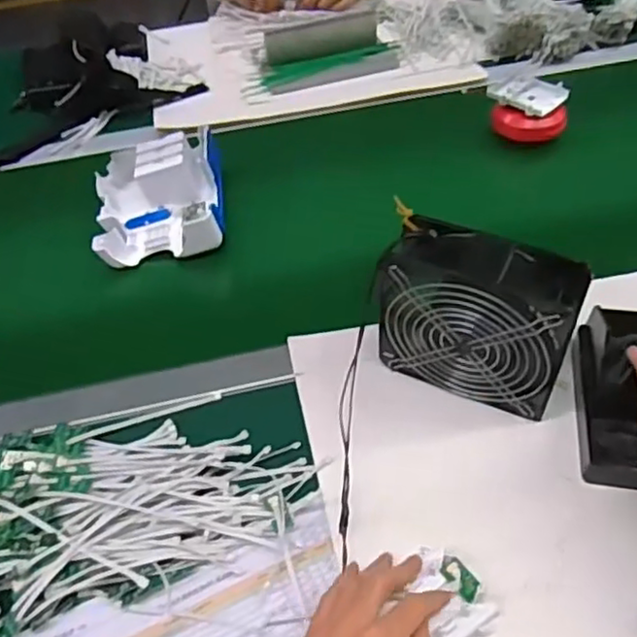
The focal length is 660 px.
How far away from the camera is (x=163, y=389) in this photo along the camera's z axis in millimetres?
692

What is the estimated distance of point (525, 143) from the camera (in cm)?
81.1

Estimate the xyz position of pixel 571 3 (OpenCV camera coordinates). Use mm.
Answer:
(354, -441, 931)

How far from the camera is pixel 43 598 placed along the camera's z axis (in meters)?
0.473

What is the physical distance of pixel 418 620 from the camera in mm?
418

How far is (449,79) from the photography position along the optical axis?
94.0 cm

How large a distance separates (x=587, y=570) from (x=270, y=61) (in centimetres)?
79.0

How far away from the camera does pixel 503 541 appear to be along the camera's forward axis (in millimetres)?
499

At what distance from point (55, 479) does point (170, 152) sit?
39.5 centimetres

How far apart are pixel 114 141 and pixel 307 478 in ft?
1.909

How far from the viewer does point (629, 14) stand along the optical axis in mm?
944

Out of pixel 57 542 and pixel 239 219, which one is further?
pixel 239 219

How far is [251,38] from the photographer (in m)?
1.036

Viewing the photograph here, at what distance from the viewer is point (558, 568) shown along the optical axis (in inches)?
18.86

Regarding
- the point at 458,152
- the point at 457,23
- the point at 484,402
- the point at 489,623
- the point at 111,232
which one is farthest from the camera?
the point at 457,23

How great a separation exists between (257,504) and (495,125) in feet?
1.829

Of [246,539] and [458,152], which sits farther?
[458,152]

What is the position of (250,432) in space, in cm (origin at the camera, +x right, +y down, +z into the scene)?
(-5.9, 9.8, 57.0)

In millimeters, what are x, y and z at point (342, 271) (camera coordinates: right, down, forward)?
(28, -56, 784)

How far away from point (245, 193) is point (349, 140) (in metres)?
0.152

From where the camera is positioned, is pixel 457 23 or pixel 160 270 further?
pixel 457 23

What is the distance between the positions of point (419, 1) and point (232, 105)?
1.255ft

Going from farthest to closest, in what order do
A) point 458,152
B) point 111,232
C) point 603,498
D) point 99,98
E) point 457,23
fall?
point 457,23, point 99,98, point 458,152, point 111,232, point 603,498
